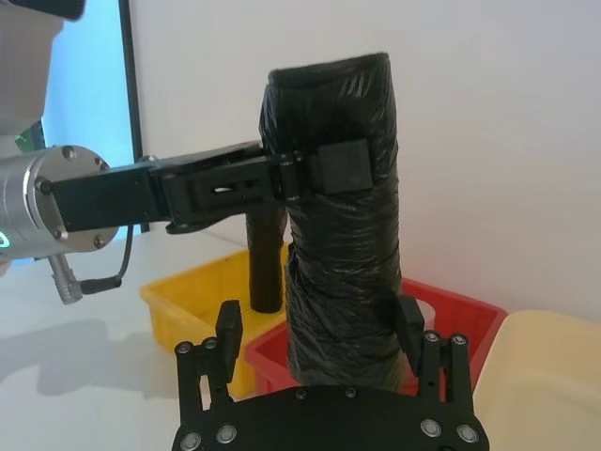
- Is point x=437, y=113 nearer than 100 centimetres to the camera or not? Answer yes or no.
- Yes.
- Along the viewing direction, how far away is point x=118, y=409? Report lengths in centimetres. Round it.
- Estimated at 36 centimetres.
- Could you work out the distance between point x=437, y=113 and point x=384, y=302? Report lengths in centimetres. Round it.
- Looks like 40 centimetres.
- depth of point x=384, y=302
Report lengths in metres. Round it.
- 0.17 metres from the camera.
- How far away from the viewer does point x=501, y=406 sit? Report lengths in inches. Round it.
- It's about 15 inches away.
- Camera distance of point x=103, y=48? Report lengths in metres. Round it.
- That's 1.02 metres.
